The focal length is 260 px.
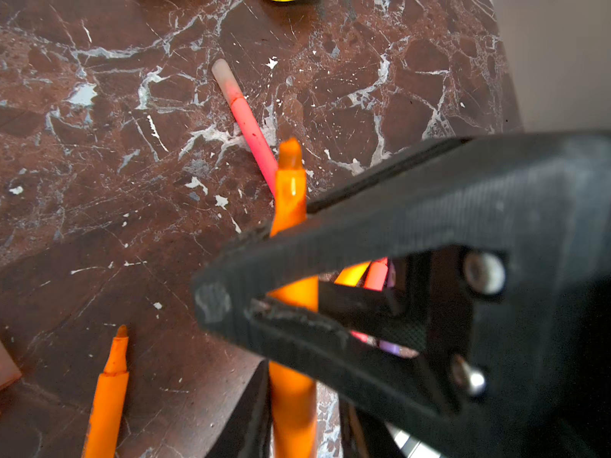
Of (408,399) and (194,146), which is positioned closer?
(408,399)

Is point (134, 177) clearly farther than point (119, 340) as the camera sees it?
Yes

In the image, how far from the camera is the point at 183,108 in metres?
0.22

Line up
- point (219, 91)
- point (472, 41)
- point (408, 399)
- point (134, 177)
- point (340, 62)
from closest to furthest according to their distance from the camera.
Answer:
point (408, 399) < point (134, 177) < point (219, 91) < point (340, 62) < point (472, 41)

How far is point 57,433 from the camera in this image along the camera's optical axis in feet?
0.49

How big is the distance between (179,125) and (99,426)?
0.20 m

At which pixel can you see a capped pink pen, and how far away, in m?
(246,123), 0.216 m

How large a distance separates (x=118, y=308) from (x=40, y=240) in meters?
0.06

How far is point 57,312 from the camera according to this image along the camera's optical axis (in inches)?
6.40

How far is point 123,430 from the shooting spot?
16.0 cm

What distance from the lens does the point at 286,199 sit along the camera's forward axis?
66 mm

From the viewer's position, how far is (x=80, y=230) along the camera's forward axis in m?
0.17

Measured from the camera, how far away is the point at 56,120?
7.32 inches

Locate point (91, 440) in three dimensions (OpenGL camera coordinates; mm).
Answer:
(-120, -111, -144)

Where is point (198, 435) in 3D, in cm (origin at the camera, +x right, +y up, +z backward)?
(-7.0, -12.7, -17.0)

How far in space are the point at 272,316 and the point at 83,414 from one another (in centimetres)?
17.6

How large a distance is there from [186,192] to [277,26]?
0.629 feet

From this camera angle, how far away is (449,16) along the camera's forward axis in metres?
0.36
